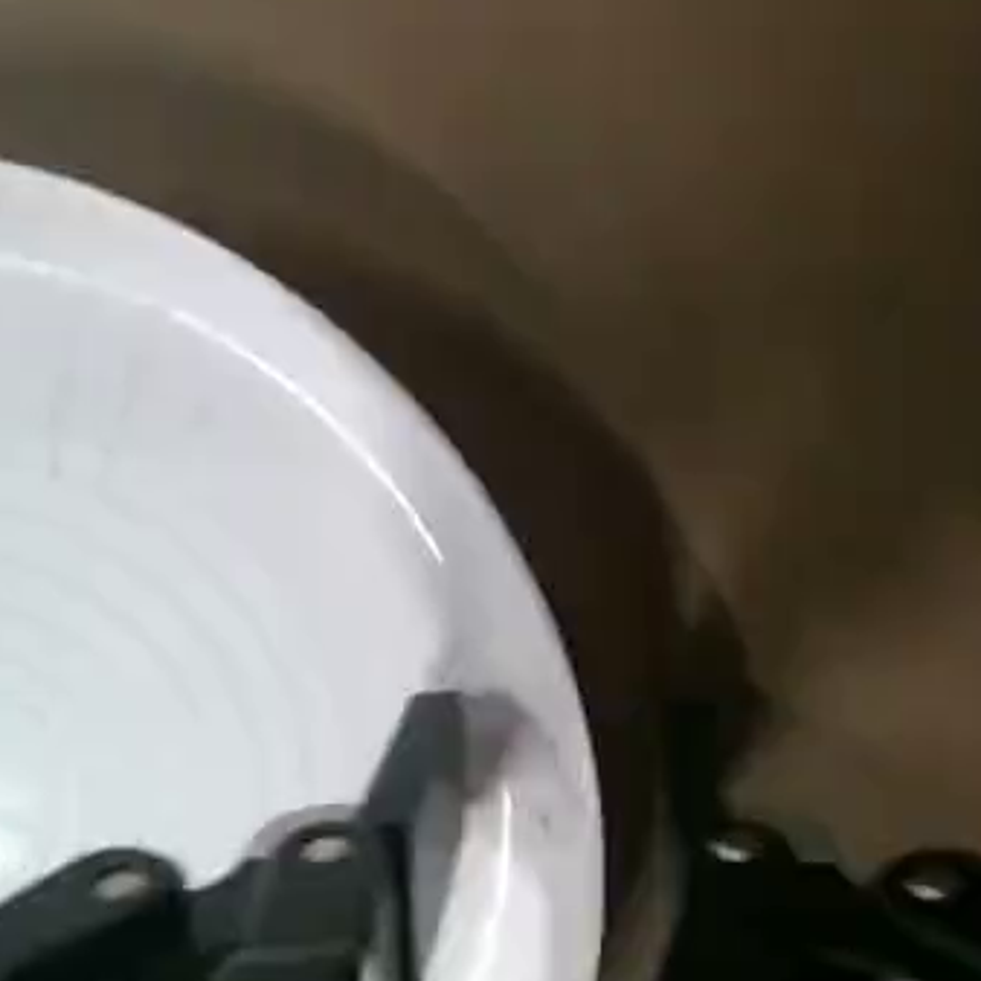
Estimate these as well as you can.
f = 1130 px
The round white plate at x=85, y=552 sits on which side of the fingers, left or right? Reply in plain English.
To bring the tool in line with the round white plate, nudge it left.
